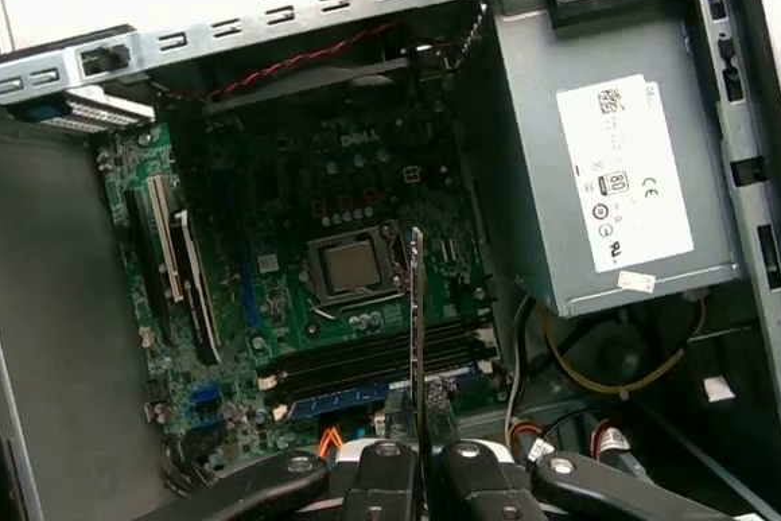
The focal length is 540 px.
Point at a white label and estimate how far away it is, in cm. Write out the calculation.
Location: (620, 147)
Endpoints: (604, 82), (645, 262)
Apparent size = sqrt((645 - 604)^2 + (262 - 82)^2) = 185 px
Real size ≈ 7.8 cm
Depth = focal length * real size / apparent size = 540 * 7.8 / 185 = 22.8 cm
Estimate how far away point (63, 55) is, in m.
0.211
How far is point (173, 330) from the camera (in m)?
0.370
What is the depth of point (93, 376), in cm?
31.7
